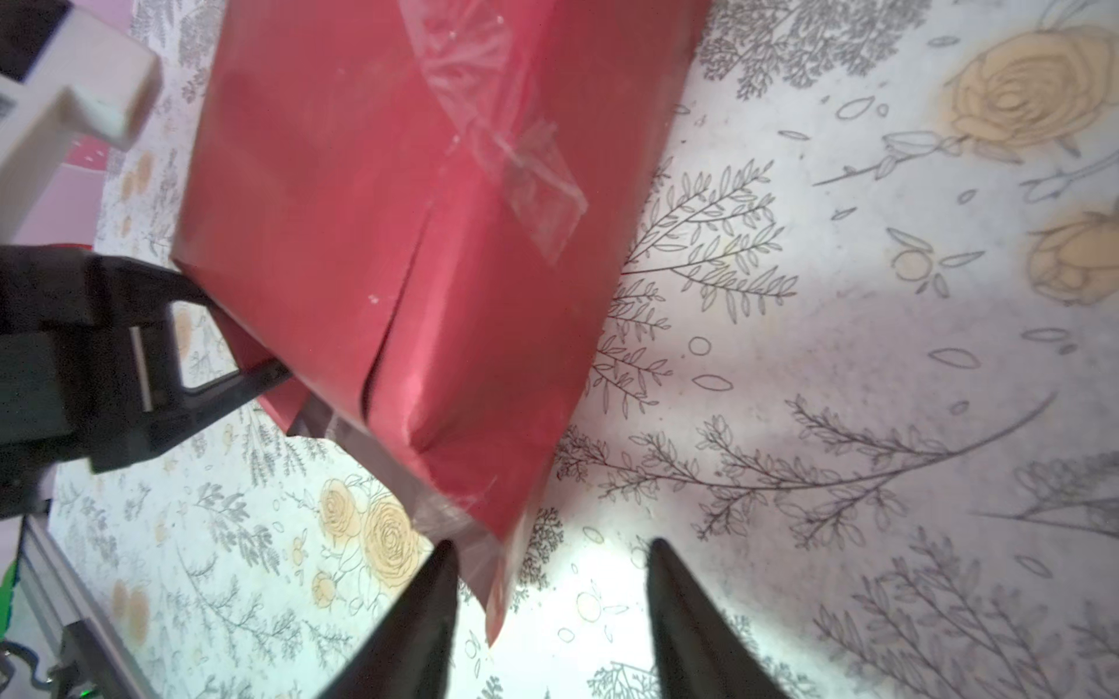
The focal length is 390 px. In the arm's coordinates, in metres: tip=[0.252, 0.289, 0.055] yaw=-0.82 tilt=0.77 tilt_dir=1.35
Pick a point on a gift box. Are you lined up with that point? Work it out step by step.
Gift box: at (429, 147)
Spot straight below the gripper: (611, 516)
Gap right in the image ≈ -0.007 m
Gap up in the image ≈ 0.085 m
Image right, in the arm's axes = (cos(yaw), sin(yaw)) = (cos(-0.82), sin(-0.82)) = (0.682, -0.731)
Image up, in the arm's axes = (-sin(yaw), cos(yaw)) = (0.731, 0.682)
Move = gap right × image right + gap up × image up = -0.007 × (0.682, -0.731) + 0.085 × (0.731, 0.682) = (0.057, 0.063) m
New position = tip + move = (0.252, 0.289) + (0.057, 0.063) = (0.309, 0.352) m
Length of the move = √(0.057² + 0.063²) = 0.085 m
Lined up (within 0.02 m)? 0.085 ≥ 0.02, so no
